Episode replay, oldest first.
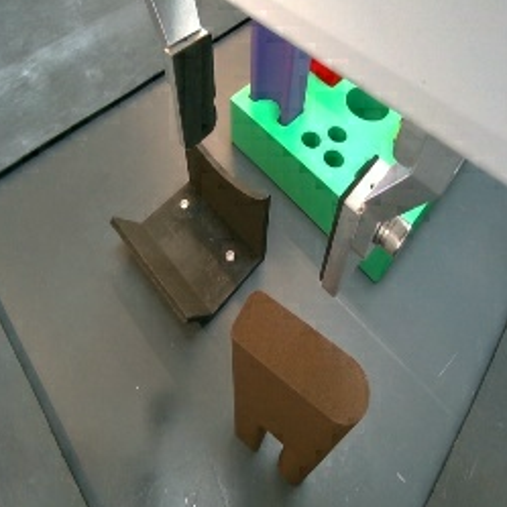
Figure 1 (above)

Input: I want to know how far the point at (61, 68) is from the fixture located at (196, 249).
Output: I'd say 27.7 cm.
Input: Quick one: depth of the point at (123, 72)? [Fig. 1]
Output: The depth is 45.3 cm.
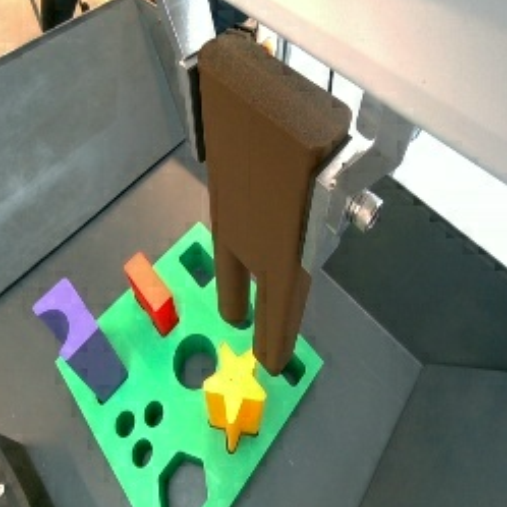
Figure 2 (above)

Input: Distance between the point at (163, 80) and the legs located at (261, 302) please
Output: About 51.4 cm.
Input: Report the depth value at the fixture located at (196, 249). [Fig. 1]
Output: The depth is 34.0 cm.
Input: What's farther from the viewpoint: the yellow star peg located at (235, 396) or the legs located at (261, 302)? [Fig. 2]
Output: The yellow star peg is more distant.
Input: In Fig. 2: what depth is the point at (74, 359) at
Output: Approximately 27.9 cm.
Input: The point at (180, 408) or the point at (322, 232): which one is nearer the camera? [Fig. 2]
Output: It's the point at (322, 232).
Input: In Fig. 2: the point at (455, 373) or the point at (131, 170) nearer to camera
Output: It's the point at (455, 373).
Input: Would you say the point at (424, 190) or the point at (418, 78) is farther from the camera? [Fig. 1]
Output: The point at (424, 190) is more distant.
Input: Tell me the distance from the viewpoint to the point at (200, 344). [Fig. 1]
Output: It's 30.1 cm away.
